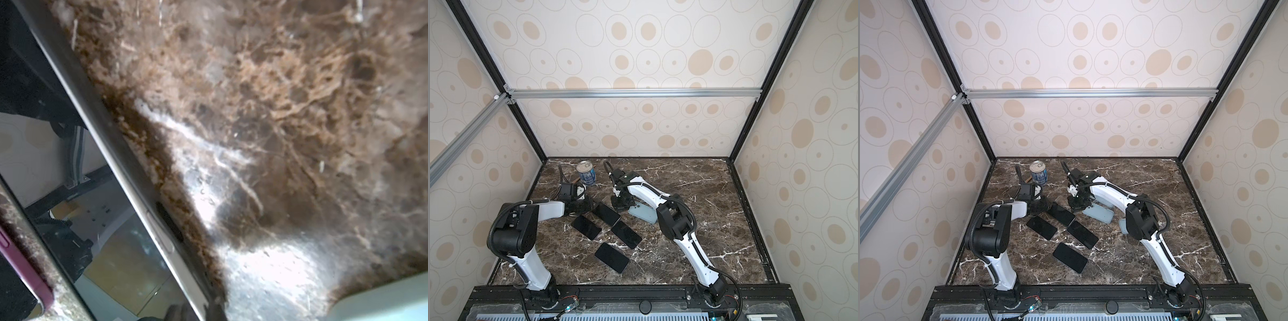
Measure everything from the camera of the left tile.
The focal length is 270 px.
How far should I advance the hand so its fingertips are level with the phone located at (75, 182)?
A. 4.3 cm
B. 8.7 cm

A.

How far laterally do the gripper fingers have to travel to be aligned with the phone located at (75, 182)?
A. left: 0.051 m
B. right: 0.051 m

A.

